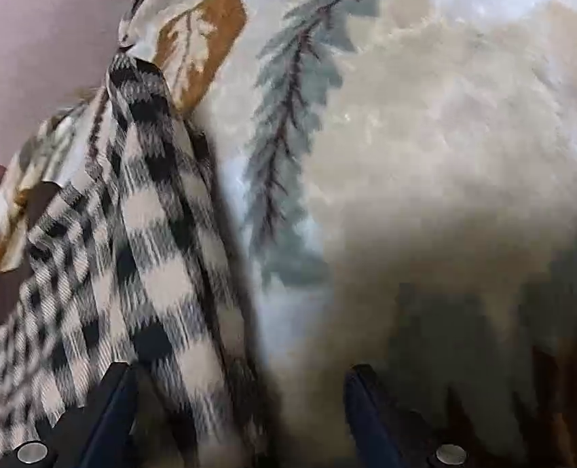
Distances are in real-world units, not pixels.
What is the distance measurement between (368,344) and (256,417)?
0.04 meters

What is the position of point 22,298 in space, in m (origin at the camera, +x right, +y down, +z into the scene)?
(-0.195, 0.046, 0.261)

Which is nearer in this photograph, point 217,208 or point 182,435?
point 182,435

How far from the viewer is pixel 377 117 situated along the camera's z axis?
0.444 feet

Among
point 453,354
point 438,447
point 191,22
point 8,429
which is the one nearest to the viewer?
point 438,447

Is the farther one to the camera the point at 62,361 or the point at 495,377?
the point at 62,361

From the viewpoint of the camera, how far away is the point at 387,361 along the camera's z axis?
0.370ft

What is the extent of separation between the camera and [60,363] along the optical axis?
0.536 ft

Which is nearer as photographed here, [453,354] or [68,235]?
[453,354]

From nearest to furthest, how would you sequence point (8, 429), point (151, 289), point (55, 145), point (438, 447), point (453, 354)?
point (438, 447) → point (453, 354) → point (151, 289) → point (8, 429) → point (55, 145)

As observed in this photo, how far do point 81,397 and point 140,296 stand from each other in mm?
68

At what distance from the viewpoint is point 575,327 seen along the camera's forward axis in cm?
7.8

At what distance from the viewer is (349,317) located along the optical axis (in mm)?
126

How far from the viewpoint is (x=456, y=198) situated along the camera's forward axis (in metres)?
0.11

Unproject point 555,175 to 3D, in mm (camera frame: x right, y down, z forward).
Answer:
(66, -15, 88)

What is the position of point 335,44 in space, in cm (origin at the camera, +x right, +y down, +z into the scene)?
(2.1, -7.7, 15.8)

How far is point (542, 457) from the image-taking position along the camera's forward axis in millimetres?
73

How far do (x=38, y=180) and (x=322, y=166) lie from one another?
17.23 inches

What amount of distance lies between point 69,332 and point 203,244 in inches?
3.25

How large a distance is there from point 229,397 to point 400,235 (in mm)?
68

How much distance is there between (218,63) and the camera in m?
0.22

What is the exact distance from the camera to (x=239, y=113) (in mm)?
196

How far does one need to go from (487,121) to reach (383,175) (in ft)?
0.13
